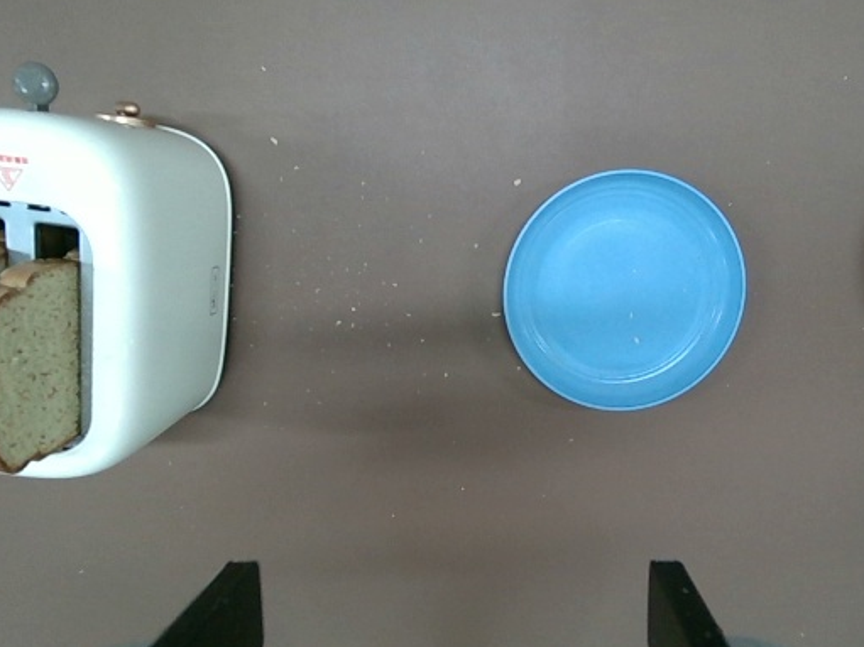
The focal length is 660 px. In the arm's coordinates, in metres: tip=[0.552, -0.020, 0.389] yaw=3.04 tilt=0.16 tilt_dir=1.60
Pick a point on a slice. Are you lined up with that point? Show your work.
Slice: pixel (17, 323)
Where the gripper would land: (477, 286)
Error right in the image ≈ -0.236 m
Error up in the image ≈ 0.024 m (measured parallel to the ground, though from here the point appears below the landing spot)
Image right, in the arm's axes = (cos(yaw), sin(yaw)) = (cos(3.04), sin(3.04)) = (-0.995, 0.101)
Image up, in the arm's axes = (-sin(yaw), cos(yaw)) = (-0.101, -0.995)
Move = error right · image right + error up · image up = -0.236 · (-0.995, 0.101) + 0.024 · (-0.101, -0.995) = (0.232, -0.048) m
New position = tip + move = (0.552, -0.020) + (0.232, -0.048) = (0.784, -0.068) m
Distance to move = √(0.232² + (-0.048)²) = 0.237 m
Lined up (within 0.02 m)? 0.237 ≥ 0.02, so no
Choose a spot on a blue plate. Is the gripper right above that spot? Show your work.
Blue plate: pixel (626, 267)
Where the gripper would land: (477, 286)
Error right in the image ≈ 0.124 m
Error up in the image ≈ 0.015 m
Image right, in the arm's axes = (cos(yaw), sin(yaw)) = (cos(3.04), sin(3.04)) = (-0.995, 0.101)
Image up, in the arm's axes = (-sin(yaw), cos(yaw)) = (-0.101, -0.995)
Move = error right · image right + error up · image up = 0.124 · (-0.995, 0.101) + 0.015 · (-0.101, -0.995) = (-0.125, -0.002) m
New position = tip + move = (0.552, -0.020) + (-0.125, -0.002) = (0.427, -0.022) m
Distance to move = √((-0.125)² + (-0.002)²) = 0.125 m
Lined up (within 0.02 m)? 0.125 ≥ 0.02, so no
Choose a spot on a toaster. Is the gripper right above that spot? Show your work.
Toaster: pixel (124, 191)
Where the gripper would land: (477, 286)
Error right in the image ≈ -0.202 m
Error up in the image ≈ 0.089 m
Image right, in the arm's axes = (cos(yaw), sin(yaw)) = (cos(3.04), sin(3.04)) = (-0.995, 0.101)
Image up, in the arm's axes = (-sin(yaw), cos(yaw)) = (-0.101, -0.995)
Move = error right · image right + error up · image up = -0.202 · (-0.995, 0.101) + 0.089 · (-0.101, -0.995) = (0.192, -0.109) m
New position = tip + move = (0.552, -0.020) + (0.192, -0.109) = (0.744, -0.129) m
Distance to move = √(0.192² + (-0.109)²) = 0.221 m
Lined up (within 0.02 m)? 0.221 ≥ 0.02, so no
